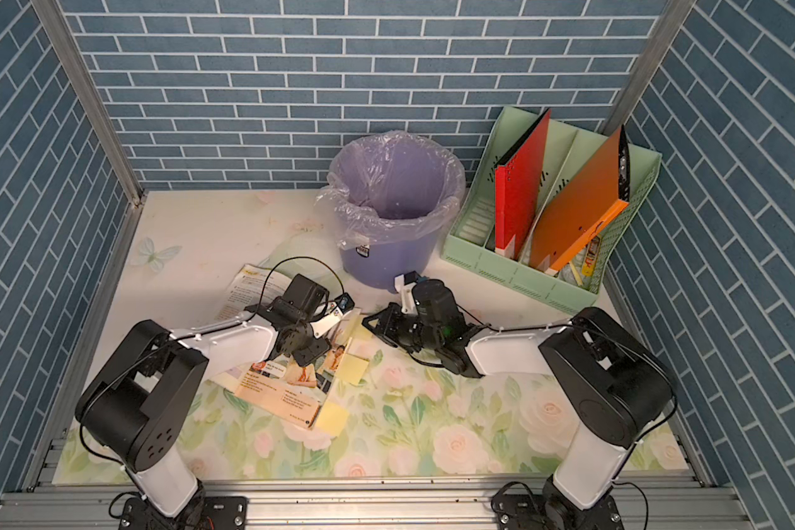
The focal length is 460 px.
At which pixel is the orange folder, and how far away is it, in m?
(598, 188), 0.798 m
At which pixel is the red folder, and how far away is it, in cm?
(520, 176), 90.4 cm
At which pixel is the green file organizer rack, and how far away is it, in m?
(543, 208), 1.149 m
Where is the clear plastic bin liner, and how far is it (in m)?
(383, 184), 1.023 m
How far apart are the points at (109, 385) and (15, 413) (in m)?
0.490
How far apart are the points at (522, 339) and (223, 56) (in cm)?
79.1
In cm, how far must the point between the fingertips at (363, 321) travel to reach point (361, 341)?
4.0
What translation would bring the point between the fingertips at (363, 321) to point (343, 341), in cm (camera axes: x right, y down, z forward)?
-3.9, 4.4, 0.9
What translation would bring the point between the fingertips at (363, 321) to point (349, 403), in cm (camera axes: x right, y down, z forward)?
-2.8, 14.5, -5.5
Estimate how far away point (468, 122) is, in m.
1.105
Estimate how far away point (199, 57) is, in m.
0.975
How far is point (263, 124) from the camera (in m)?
1.110
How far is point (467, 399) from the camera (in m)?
0.886
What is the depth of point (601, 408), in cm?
48.7
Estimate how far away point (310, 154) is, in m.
1.176
